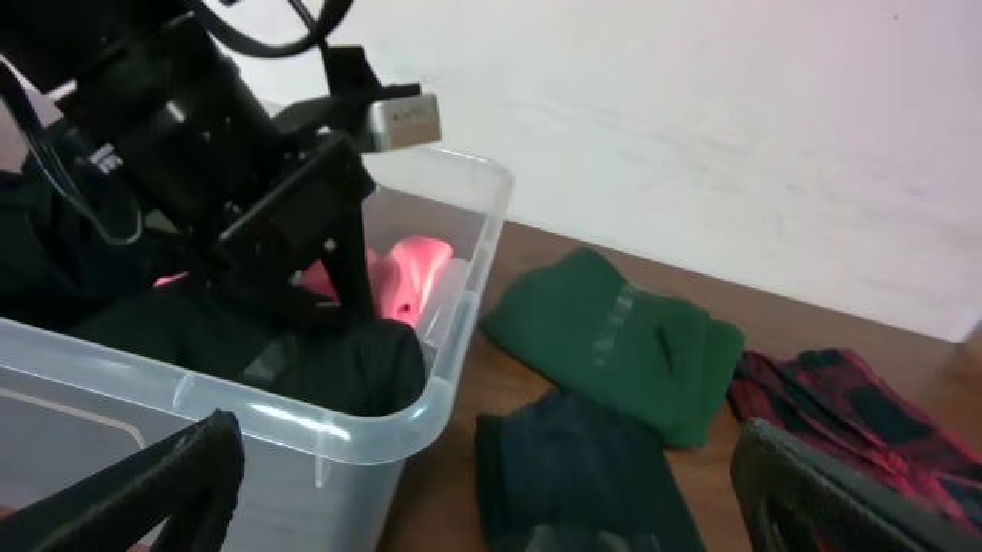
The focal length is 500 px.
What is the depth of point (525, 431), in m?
0.285
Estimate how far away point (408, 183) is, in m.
0.374
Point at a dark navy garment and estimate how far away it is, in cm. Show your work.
Location: (591, 459)
Opposite edges: (475, 467), (672, 473)
Size in pixels = √((672 − 475)² + (473 − 467)²) = 197 px
Actual size ≈ 11.0 cm
Distance from the camera = focal length × actual size ÷ size in pixels = 500 × 11.0 ÷ 197 = 27.9 cm
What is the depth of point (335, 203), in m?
0.192
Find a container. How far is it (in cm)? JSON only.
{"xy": [445, 382], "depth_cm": 16.0}
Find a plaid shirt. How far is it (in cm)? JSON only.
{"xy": [860, 407], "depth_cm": 38.1}
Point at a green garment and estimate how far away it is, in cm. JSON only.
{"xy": [616, 338], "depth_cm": 36.1}
